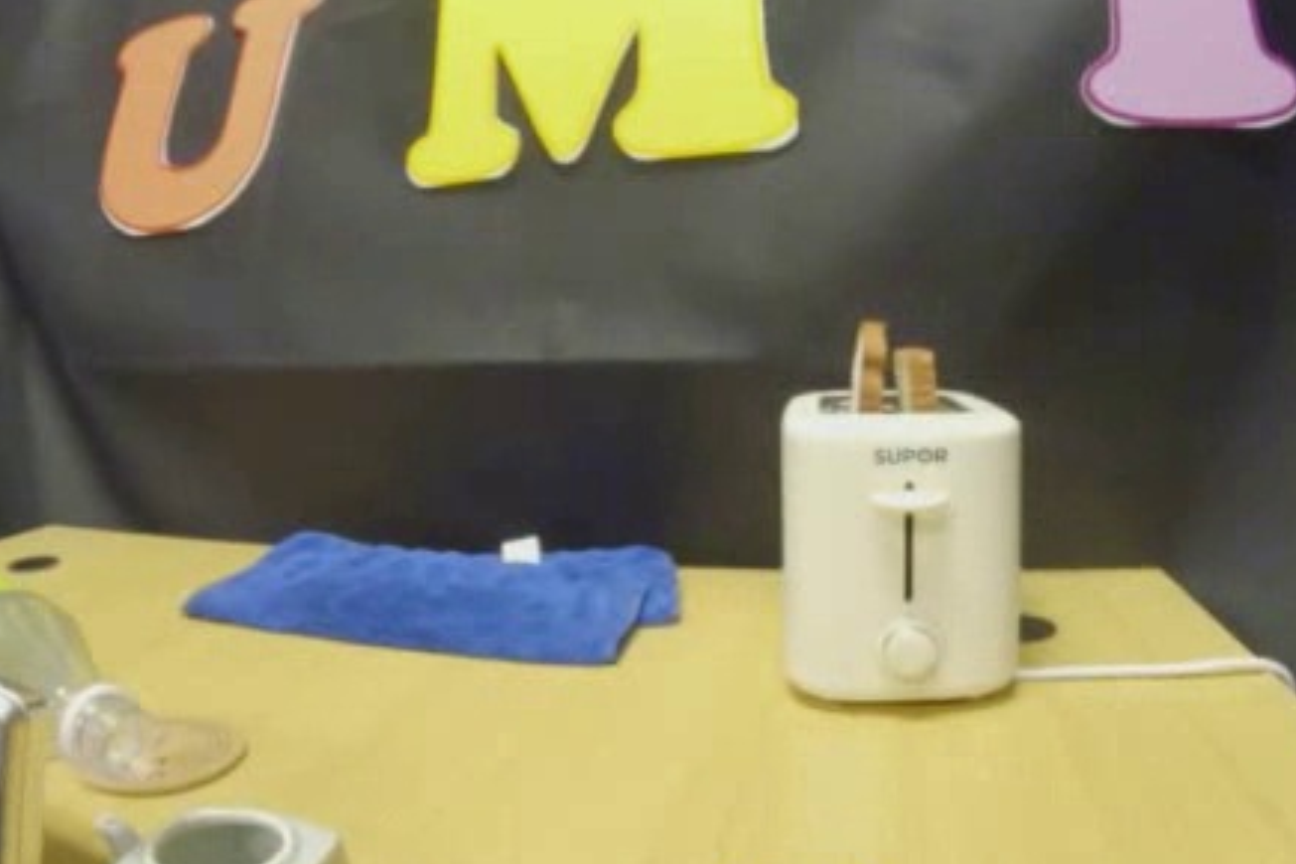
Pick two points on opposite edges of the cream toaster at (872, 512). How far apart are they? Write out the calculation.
Real size ≈ 12.7 cm
Edge pixels: (779, 512), (1023, 512)
Size in the image = 1023 − 779 = 244 px
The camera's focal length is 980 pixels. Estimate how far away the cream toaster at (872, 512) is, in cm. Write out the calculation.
Distance = focal length × real size / size in the image = 980 × 12.7 / 244 = 51.0 cm
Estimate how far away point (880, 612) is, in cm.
50.1
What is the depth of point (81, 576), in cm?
77.3
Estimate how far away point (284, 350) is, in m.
0.869
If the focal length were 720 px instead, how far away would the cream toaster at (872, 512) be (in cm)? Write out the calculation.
Distance = focal length × real size / size in the image = 720 × 12.7 / 244 = 37.5 cm
